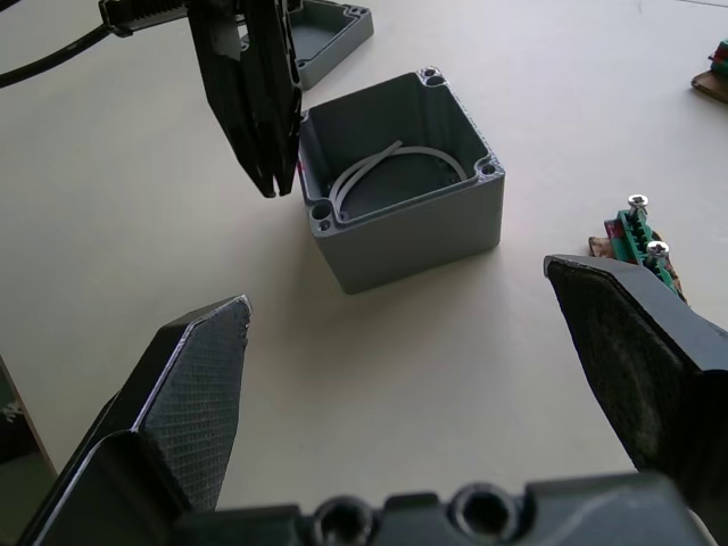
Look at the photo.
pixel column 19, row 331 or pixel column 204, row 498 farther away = Pixel column 19, row 331.
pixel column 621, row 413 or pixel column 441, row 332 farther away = Pixel column 441, row 332.
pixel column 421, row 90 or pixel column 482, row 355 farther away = Pixel column 421, row 90.
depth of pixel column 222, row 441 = 8 cm.
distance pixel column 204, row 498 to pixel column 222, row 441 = 1 cm.
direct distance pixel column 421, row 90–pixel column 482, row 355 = 12 cm.
